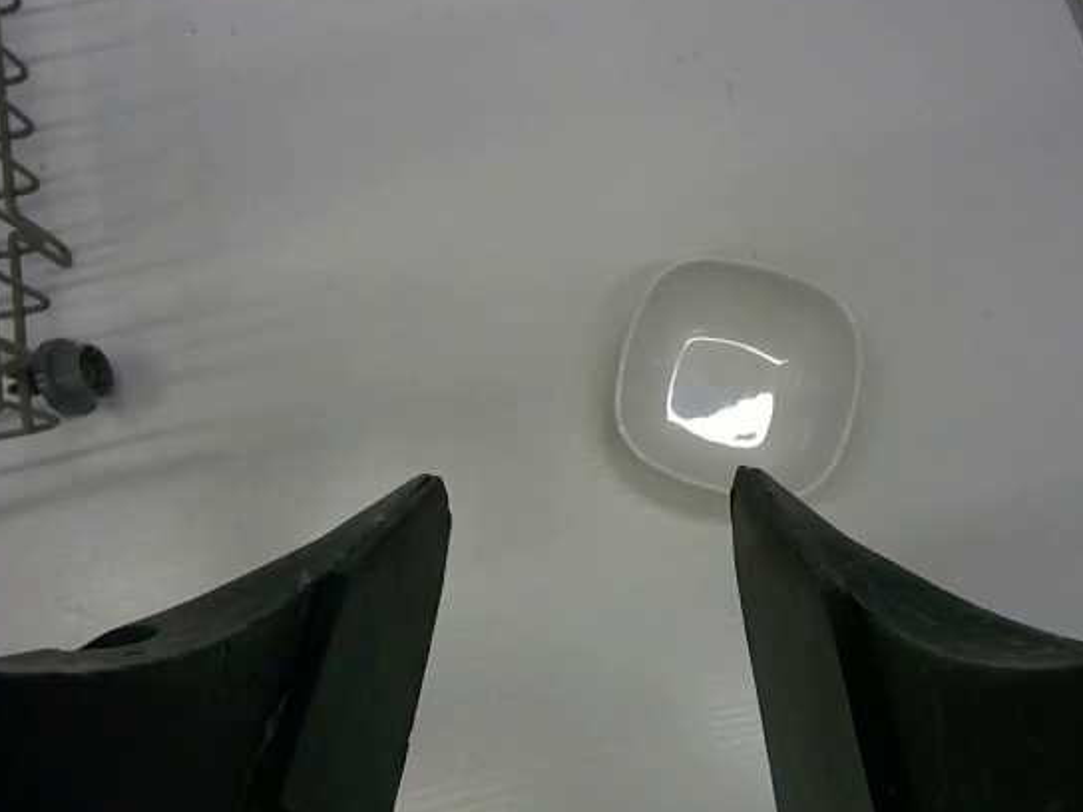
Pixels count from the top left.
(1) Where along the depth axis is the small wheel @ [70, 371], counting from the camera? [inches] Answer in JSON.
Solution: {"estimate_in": 13.2}
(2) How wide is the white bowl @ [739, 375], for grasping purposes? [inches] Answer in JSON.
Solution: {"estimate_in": 4.5}
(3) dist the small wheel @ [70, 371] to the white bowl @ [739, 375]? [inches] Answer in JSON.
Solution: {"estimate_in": 11.8}
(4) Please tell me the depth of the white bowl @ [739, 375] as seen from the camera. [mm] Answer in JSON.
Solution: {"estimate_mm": 385}
